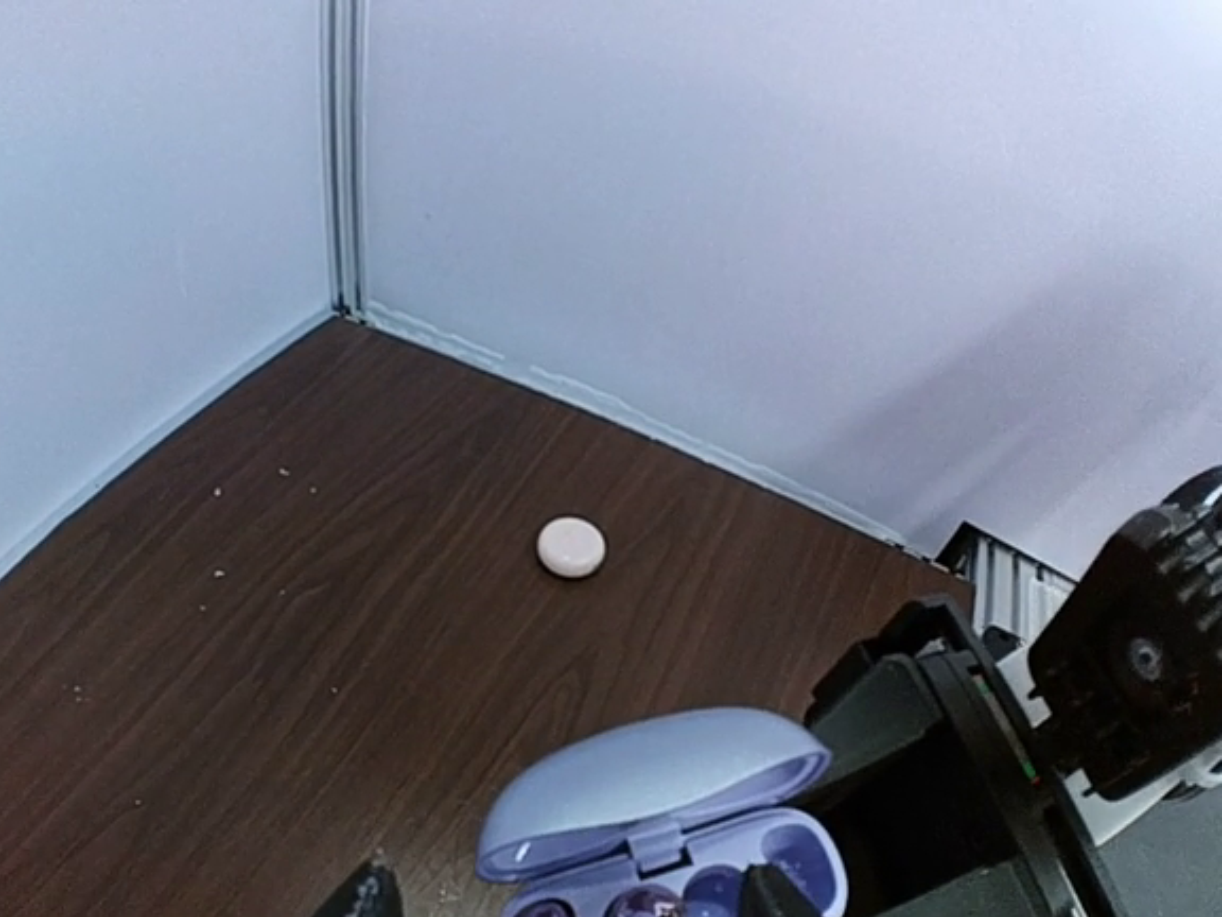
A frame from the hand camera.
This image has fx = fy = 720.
(1) More than 90 millimeters wide: is that true of the small round white disc near (569, 542)? (Y/N)
Solution: N
(2) Camera distance of the small round white disc near (569, 542)?
Solution: The small round white disc near (569, 542) sits about 525 millimeters away.
(3) What is the distance between the camera and the lilac charging case near (667, 801)?
Solution: It's roughly 105 millimeters from the lens.
